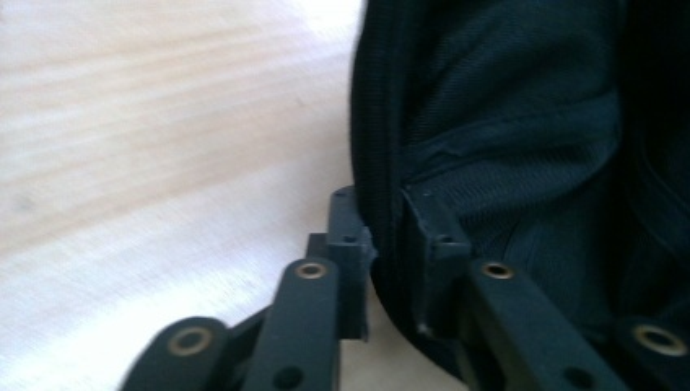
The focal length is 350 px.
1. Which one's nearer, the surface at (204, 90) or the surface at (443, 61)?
the surface at (443, 61)
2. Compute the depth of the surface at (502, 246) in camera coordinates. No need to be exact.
137mm
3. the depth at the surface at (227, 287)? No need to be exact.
123mm
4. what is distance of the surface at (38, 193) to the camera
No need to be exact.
123mm
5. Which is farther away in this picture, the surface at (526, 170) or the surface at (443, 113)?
the surface at (526, 170)
